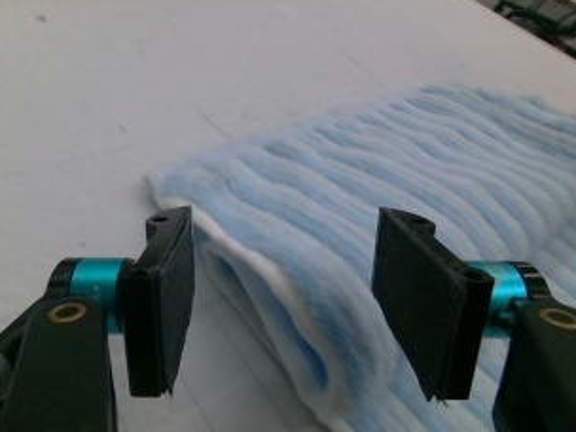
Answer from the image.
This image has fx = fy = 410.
Work out how much farther point x=137, y=72 lies from the camera than point x=33, y=171 does. around 0.065 m
Guess how far point x=184, y=184 is from the lens. around 0.163 m
Quick one: how much further out is point x=423, y=50 than point x=313, y=338? around 0.269 m
I'd like the distance from the camera to point x=432, y=67. around 0.350 m
From the camera, how far is point x=343, y=55? around 0.310 m
distance from point x=137, y=72 to point x=432, y=67? around 0.244 m
